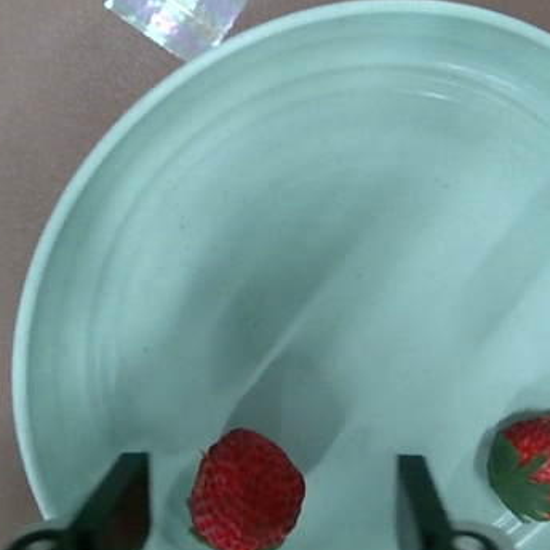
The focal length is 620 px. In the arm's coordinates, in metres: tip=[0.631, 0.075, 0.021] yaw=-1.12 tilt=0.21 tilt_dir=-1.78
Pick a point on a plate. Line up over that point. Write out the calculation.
Plate: at (403, 226)
Where the gripper would land: (270, 466)
Gap right in the picture ≈ 0.043 m
Gap up in the picture ≈ 0.062 m
Picture right, in the arm's axes = (cos(yaw), sin(yaw)) = (cos(-1.12), sin(-1.12)) = (0.436, -0.900)
Picture up, in the arm's axes = (-sin(yaw), cos(yaw)) = (0.900, 0.436)
Move = gap right × picture right + gap up × picture up = 0.043 × (0.436, -0.900) + 0.062 × (0.900, 0.436) = (0.075, -0.012) m
Goal = tip + move = (0.631, 0.075) + (0.075, -0.012) = (0.706, 0.063) m
Length of the move = √(0.075² + (-0.012)²) = 0.076 m
Lined up already (within 0.02 m)? 0.076 ≥ 0.02, so no
